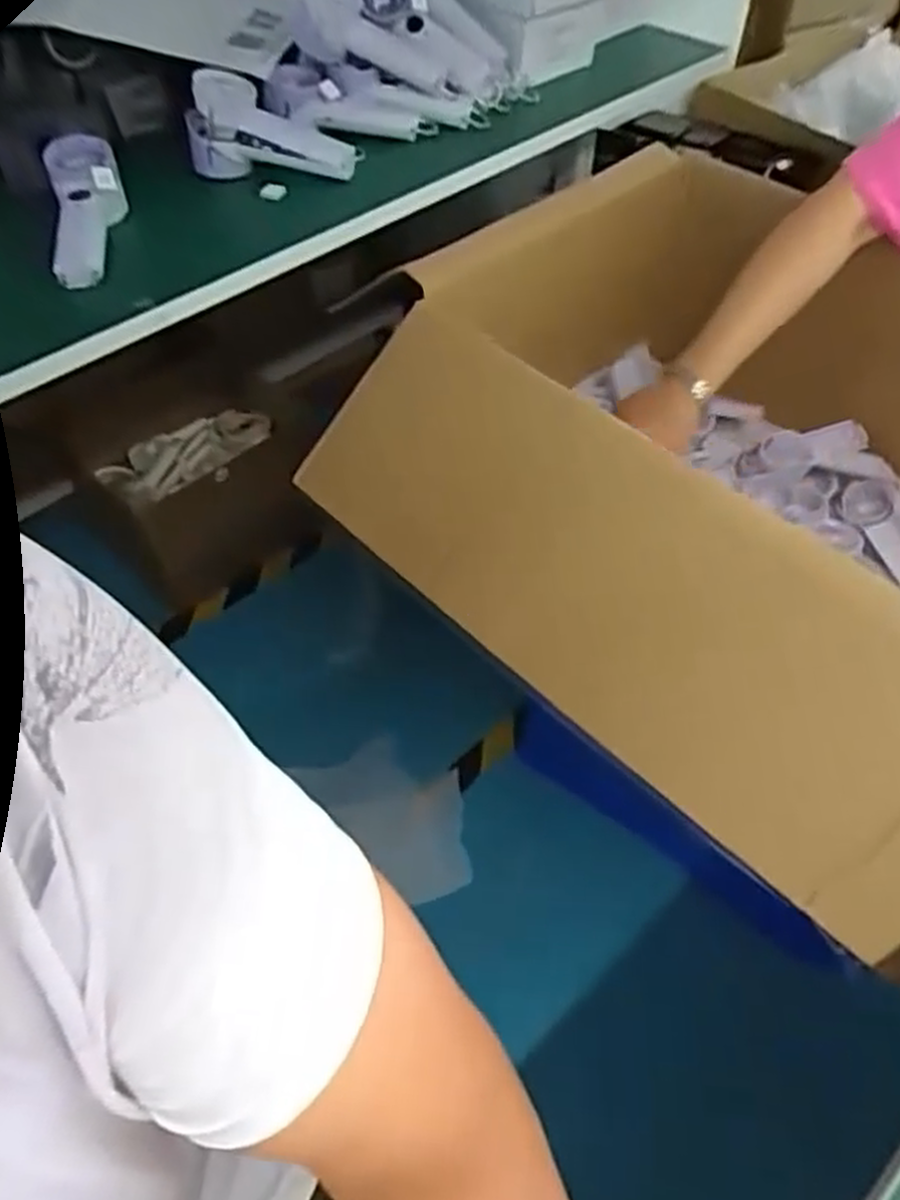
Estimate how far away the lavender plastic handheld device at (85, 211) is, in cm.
74.1
